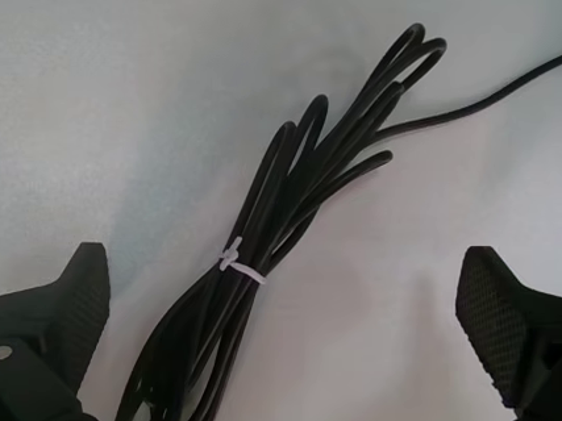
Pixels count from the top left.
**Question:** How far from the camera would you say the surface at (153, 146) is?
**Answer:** approx. 17.0 cm

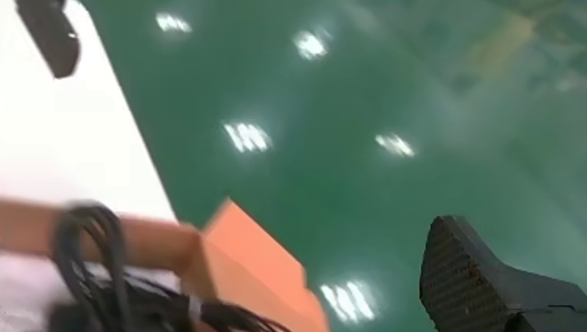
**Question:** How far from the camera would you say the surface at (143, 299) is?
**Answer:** approx. 44.8 cm

